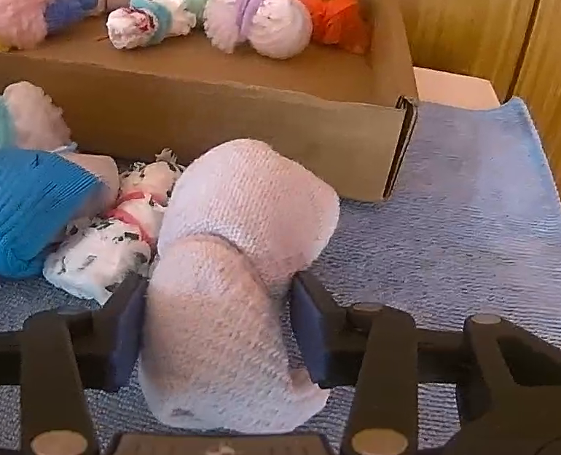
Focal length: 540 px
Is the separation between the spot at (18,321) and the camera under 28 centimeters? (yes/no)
Yes.
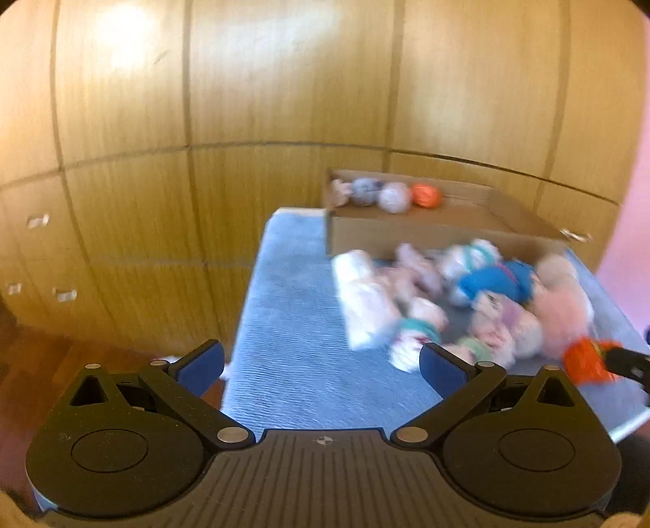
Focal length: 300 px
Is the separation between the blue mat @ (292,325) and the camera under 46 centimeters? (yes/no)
Yes.
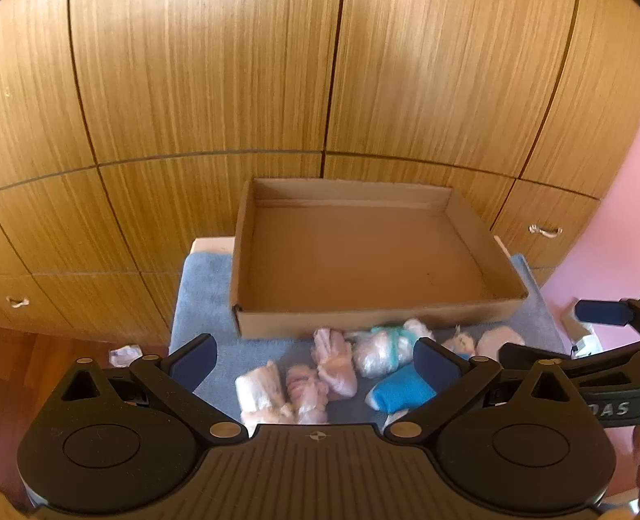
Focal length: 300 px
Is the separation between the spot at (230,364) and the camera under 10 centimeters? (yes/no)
No.
